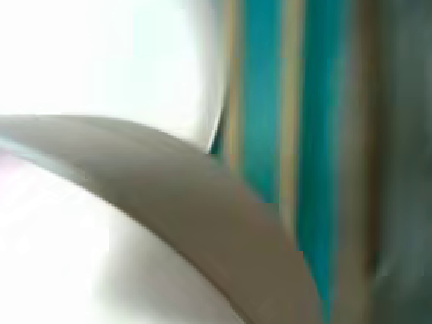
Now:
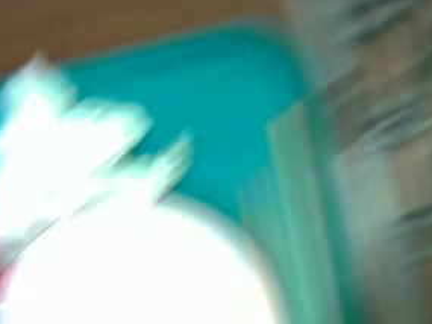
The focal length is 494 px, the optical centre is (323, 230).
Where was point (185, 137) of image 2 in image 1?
out of view
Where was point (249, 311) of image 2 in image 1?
[150, 88]
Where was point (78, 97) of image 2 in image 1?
out of view
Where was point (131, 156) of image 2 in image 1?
out of view
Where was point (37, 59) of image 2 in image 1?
out of view
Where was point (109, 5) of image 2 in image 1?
out of view
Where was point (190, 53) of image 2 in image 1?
out of view
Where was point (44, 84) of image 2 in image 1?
out of view
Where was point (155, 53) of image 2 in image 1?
out of view
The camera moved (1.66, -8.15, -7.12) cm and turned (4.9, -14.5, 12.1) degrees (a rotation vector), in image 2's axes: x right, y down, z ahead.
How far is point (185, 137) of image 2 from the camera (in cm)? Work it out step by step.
Match in image 1: out of view, so can't triangulate
Depth ≈ 31.7 cm
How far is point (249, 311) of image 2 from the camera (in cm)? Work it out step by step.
Match in image 1: (150, 88)
Lens distortion: small
With the camera's turn undone = (150, 88) rotated by (-4.9, 14.5, -12.1) degrees = (263, 163)
Disparity in y = 163 − 311 = -148 px
Pixels from centre = 163 − 230 = -67 px
Depth = (focal length × move down − pixels from centre × move ahead) ÷ disparity = (494 × (-8.15) − (-67) × (-7.12)) ÷ (-148) = (-4026.1 − 477.04) ÷ (-148) = -4503.14 ÷ (-148) = 30.4 cm
